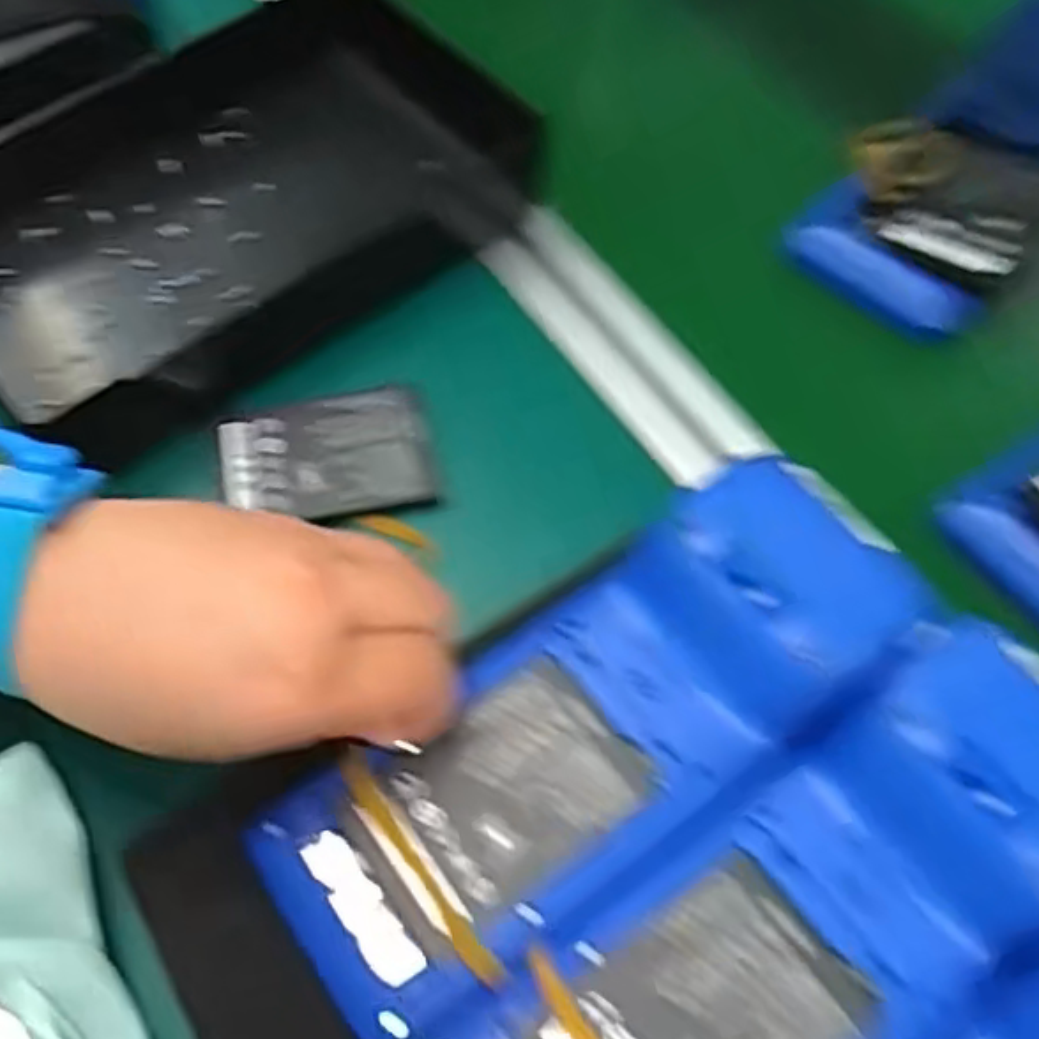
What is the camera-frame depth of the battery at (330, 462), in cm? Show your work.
Edge pixels: (221, 479), (433, 441)
True span across the line of sight ≈ 8.8 cm
Span in pixels = √((433 − 221)² + (479 − 441)²) = 215 px
Focal length ≈ 1070 px
Depth = focal length × true span ÷ span in pixels = 1070 × 8.8 ÷ 215 = 43.8 cm
